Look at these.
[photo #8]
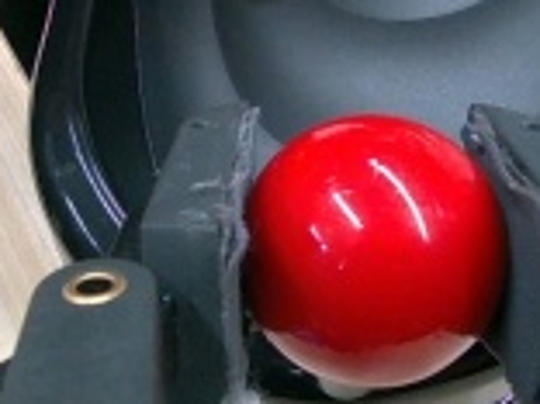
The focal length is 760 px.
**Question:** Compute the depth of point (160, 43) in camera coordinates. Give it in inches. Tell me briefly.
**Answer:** Point (160, 43) has a depth from the camera of 6.2 inches.

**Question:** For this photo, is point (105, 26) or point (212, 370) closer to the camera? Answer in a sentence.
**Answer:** Of point (212, 370) and point (105, 26), the one nearer the lens is point (212, 370).

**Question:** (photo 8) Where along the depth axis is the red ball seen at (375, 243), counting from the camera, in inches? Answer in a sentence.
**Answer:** The camera is separated from the red ball seen at (375, 243) by 3.2 inches.

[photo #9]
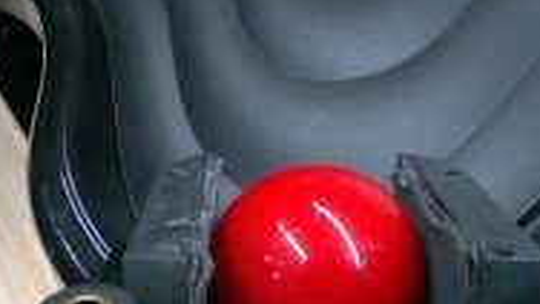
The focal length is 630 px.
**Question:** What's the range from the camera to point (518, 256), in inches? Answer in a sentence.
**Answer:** The estimated depth of point (518, 256) from the camera is 2.8 inches.

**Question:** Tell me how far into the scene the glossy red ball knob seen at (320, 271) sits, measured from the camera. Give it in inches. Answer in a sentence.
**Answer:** Seen from the camera, the glossy red ball knob seen at (320, 271) lies at a depth of 3.3 inches.

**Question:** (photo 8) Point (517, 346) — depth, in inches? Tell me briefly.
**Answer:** The distance from the camera to point (517, 346) is 3.3 inches.

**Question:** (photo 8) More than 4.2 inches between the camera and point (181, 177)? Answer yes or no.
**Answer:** no

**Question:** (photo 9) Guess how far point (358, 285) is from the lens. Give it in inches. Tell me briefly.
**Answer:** From the lens, point (358, 285) is about 3.3 inches away.

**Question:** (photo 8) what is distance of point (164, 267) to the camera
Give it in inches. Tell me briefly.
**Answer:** In camera coordinates, point (164, 267) has a depth of 3.0 inches.

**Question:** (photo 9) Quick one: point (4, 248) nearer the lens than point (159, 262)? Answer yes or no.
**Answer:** no

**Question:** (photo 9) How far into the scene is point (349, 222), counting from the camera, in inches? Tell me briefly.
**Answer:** Along the camera's viewing axis, point (349, 222) is 3.4 inches out.

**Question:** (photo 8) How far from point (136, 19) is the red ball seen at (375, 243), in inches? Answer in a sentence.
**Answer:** The red ball seen at (375, 243) and point (136, 19) sit about 3.8 inches from each other.

